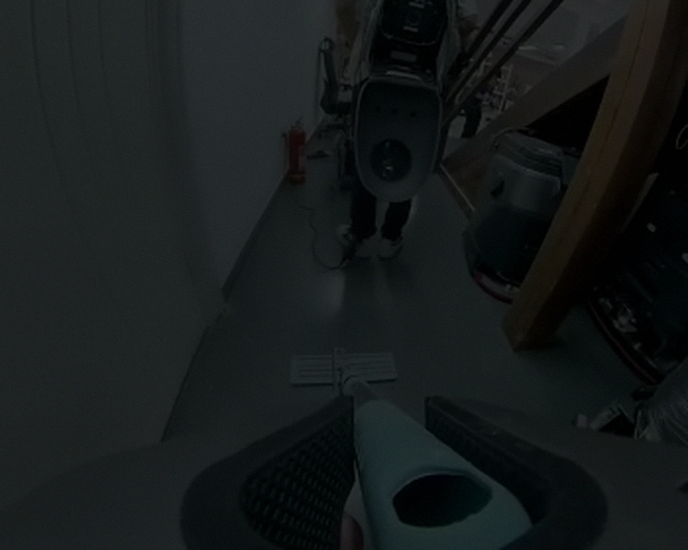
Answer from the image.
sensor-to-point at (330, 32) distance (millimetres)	3233
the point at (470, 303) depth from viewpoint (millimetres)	1488
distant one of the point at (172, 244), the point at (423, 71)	point at (423, 71)
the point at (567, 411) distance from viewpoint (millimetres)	981
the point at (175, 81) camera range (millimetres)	739
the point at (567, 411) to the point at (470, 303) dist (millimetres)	711
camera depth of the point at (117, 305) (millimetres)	704
